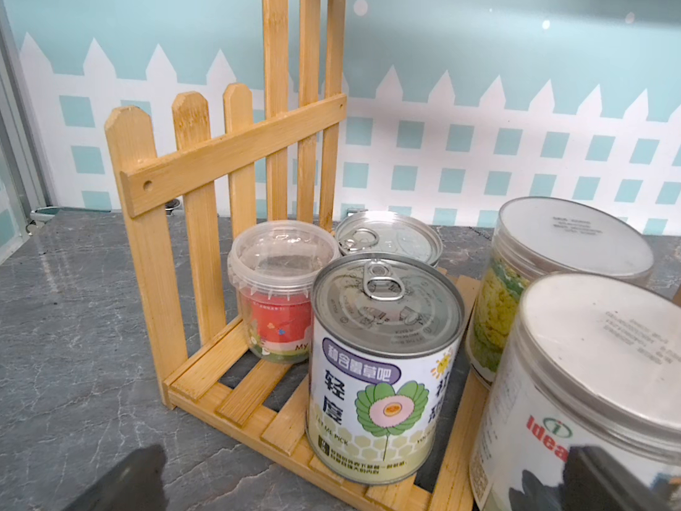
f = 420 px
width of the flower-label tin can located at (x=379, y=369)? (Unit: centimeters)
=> 6.5 centimeters
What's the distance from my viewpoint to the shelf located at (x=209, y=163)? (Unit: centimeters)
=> 22.6 centimeters
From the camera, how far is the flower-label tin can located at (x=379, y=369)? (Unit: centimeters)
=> 17.5 centimeters
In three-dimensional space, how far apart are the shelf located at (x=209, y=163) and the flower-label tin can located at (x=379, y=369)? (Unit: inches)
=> 5.4 inches
